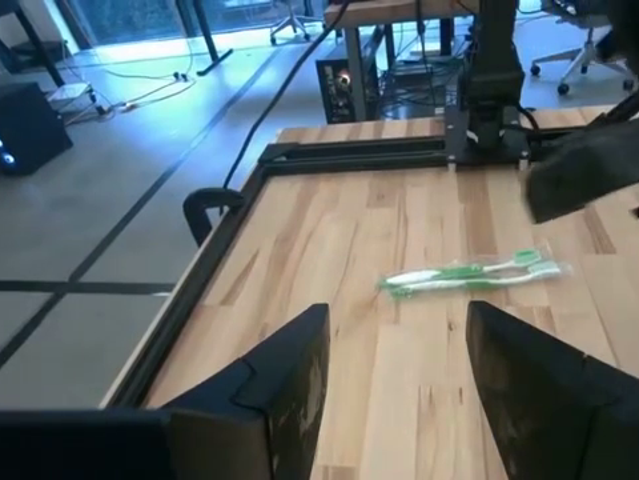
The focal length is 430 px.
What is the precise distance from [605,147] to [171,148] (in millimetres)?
3346

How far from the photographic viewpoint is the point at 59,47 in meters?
5.094

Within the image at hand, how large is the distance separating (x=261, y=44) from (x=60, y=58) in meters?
2.243

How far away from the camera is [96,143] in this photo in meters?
3.570

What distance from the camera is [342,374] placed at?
0.417m

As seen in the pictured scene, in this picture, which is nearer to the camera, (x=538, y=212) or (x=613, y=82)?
(x=538, y=212)

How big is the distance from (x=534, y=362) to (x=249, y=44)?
5459mm

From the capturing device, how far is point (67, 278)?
7.181ft

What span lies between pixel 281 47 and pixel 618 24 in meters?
5.147

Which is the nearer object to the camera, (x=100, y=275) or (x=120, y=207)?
(x=100, y=275)

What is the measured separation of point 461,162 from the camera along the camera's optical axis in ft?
2.129

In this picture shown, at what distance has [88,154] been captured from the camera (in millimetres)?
3423

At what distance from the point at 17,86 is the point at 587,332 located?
3.995m

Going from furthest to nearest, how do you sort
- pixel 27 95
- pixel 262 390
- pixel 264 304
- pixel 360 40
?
1. pixel 27 95
2. pixel 360 40
3. pixel 264 304
4. pixel 262 390

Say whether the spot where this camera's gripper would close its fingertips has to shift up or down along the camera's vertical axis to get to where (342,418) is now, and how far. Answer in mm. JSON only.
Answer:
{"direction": "down", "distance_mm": 138}

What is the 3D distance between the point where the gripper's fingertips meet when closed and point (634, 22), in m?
0.160

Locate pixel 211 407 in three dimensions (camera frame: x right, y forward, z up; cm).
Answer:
(-1.4, 5.9, -2.3)

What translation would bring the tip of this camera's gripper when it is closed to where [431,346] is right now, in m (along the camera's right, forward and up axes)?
(0.091, 0.311, -0.085)

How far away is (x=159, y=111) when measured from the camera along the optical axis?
390.1 centimetres

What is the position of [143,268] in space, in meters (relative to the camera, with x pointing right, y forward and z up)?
(-0.829, 2.132, -0.137)

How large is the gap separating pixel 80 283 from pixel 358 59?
165.7cm

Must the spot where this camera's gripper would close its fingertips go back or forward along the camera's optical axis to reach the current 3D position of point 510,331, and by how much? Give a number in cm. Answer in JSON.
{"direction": "back", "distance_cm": 2.5}

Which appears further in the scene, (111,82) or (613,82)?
(111,82)

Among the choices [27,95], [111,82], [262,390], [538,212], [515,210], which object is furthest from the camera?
[111,82]

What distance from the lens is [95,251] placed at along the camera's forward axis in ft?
7.665

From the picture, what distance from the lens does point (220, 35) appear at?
4921mm

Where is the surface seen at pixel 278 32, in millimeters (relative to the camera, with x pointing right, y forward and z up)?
(-439, 4849, 2293)
